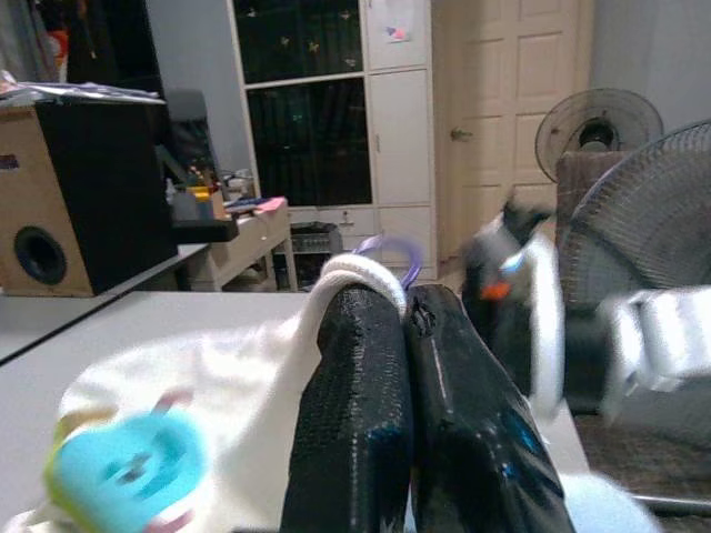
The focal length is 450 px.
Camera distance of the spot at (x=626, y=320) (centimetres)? Approx. 21.1 centimetres
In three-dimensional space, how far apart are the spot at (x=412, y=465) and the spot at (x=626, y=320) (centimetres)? Approx. 19.1 centimetres
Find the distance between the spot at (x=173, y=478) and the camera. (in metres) Approx. 0.233 metres
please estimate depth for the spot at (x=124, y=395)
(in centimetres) Approx. 28.0 centimetres
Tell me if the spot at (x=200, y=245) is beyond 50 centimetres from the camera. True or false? True
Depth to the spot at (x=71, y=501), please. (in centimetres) Approx. 23.3 centimetres
